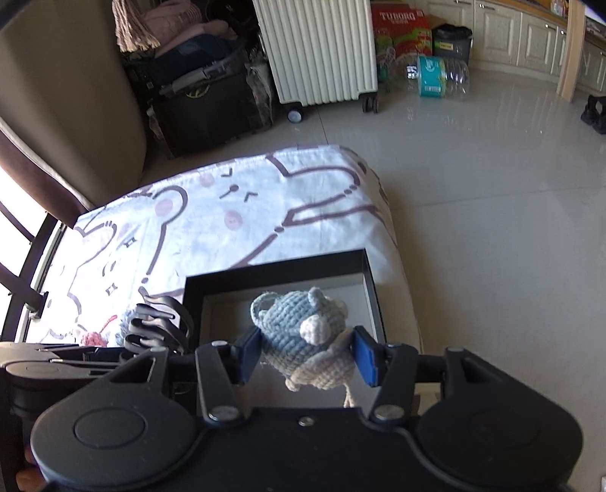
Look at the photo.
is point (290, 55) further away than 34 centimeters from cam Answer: Yep
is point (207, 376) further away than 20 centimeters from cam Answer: Nope
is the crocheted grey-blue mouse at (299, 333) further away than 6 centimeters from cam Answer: Yep
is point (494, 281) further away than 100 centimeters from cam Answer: Nope
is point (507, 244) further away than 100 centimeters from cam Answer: Nope
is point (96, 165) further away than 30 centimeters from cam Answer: Yep
